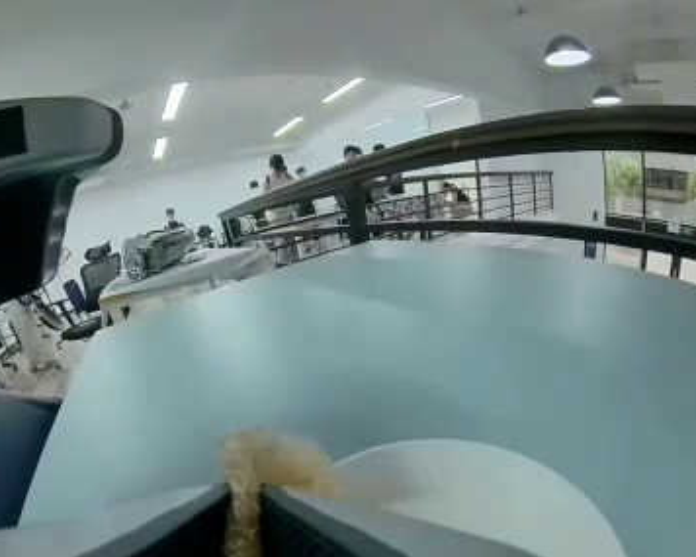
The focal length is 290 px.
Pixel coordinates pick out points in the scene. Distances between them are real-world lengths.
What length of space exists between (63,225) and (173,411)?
18.5 centimetres

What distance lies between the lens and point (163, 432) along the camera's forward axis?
185mm

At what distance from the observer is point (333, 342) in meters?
0.325

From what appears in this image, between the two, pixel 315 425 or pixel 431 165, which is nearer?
pixel 315 425

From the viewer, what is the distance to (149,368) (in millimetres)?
295

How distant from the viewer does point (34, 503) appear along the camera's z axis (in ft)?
0.295

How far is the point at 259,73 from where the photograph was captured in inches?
95.59

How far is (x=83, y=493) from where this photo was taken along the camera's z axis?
0.369ft

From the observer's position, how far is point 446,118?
16.909 ft

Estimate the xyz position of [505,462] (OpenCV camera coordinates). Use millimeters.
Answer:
(85, 85, 133)

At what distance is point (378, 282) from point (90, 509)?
0.489 m

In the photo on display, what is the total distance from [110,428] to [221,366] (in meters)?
0.136

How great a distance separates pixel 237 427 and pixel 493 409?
0.625 feet

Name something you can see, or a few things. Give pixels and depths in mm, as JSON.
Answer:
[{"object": "scrubber", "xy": [245, 524], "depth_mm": 76}, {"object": "plate", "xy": [495, 516], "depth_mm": 116}]

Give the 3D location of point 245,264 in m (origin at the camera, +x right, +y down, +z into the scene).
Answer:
(-0.496, -0.079, 1.418)

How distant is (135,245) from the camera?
1.285 m

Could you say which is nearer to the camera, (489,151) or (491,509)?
(491,509)

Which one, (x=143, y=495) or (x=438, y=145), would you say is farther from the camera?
(x=438, y=145)
